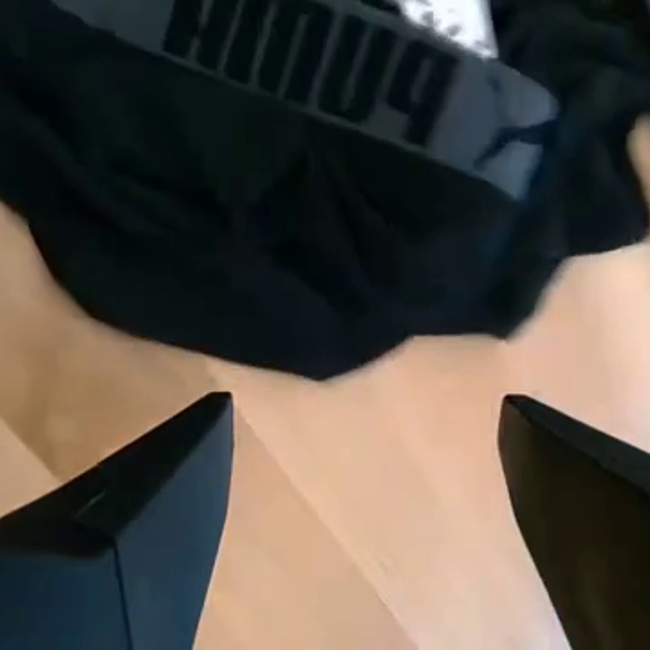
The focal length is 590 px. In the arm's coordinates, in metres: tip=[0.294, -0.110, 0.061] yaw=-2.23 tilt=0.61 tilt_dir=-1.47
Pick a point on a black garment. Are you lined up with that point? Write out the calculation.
Black garment: pixel (275, 244)
Where the gripper would land, going straight down: (235, 397)
Gap right in the picture ≈ 0.003 m
Gap up in the picture ≈ 0.043 m
Picture right, in the arm's axes = (cos(yaw), sin(yaw)) = (cos(-2.23), sin(-2.23)) = (-0.612, -0.790)
Picture up, in the arm's axes = (-sin(yaw), cos(yaw)) = (0.790, -0.612)
Move = gap right × picture right + gap up × picture up = 0.003 × (-0.612, -0.790) + 0.043 × (0.790, -0.612) = (0.032, -0.029) m
New position = tip + move = (0.294, -0.110) + (0.032, -0.029) = (0.326, -0.139) m
Distance to move = √(0.032² + (-0.029)²) = 0.043 m
Lined up (within 0.02 m)? 0.043 ≥ 0.02, so no
